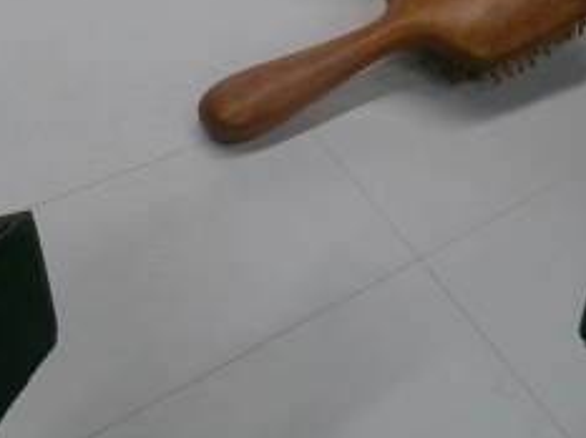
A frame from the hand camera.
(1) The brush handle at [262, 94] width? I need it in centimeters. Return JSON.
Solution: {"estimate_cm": 2.3}
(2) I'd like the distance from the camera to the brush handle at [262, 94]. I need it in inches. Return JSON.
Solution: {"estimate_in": 9.1}
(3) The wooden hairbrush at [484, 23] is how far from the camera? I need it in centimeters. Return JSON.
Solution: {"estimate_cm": 24.3}
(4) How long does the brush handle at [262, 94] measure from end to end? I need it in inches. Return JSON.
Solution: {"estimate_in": 4.0}
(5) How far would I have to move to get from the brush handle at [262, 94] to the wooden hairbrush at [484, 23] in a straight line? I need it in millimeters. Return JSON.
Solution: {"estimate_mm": 105}
